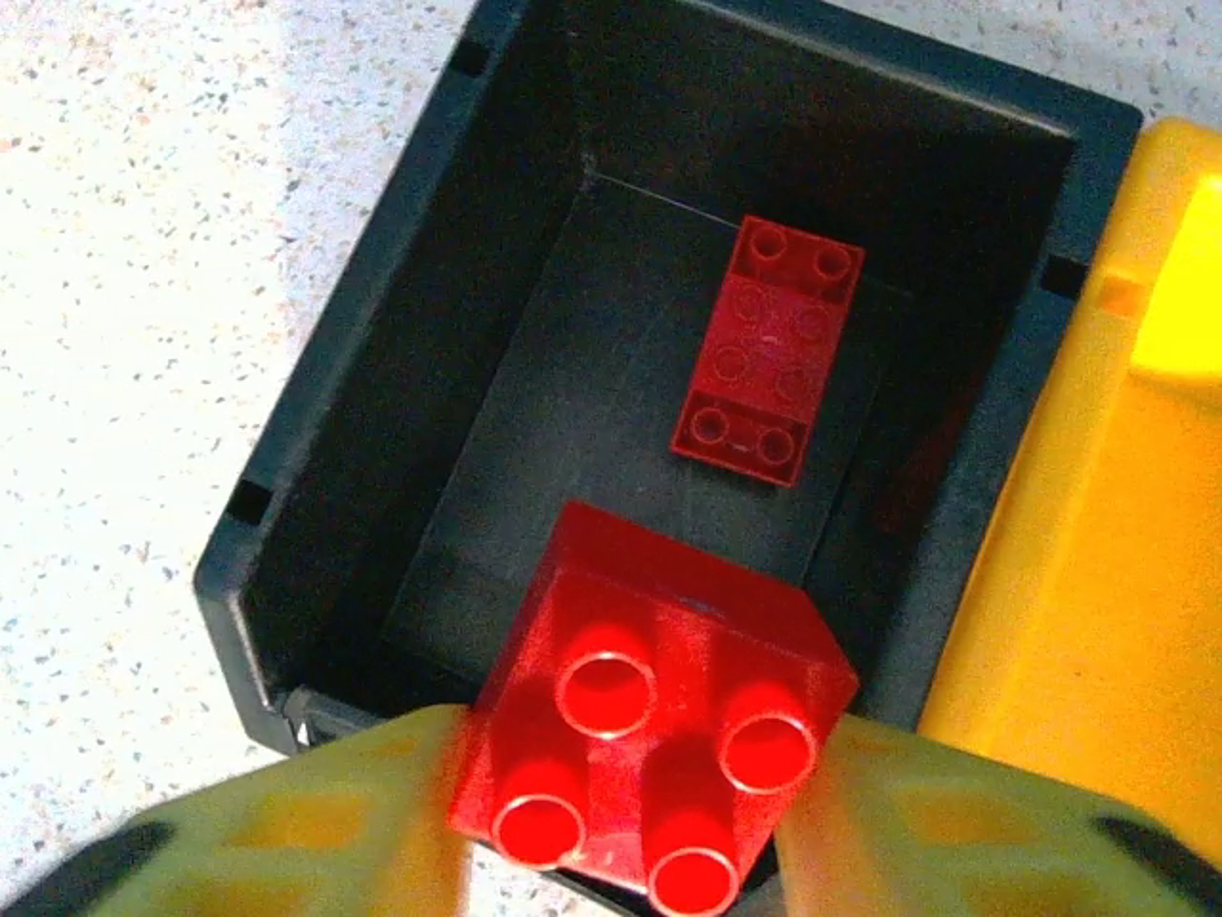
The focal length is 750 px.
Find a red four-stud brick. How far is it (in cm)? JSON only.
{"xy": [650, 736], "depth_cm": 7.5}
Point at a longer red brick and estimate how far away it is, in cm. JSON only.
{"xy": [770, 350], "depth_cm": 18.4}
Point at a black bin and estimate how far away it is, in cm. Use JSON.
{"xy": [335, 449], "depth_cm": 13.7}
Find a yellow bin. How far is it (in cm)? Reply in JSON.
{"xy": [1127, 554], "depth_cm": 19.2}
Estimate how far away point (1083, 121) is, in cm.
13.0
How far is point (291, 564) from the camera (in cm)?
13.9
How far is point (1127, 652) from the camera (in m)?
0.19
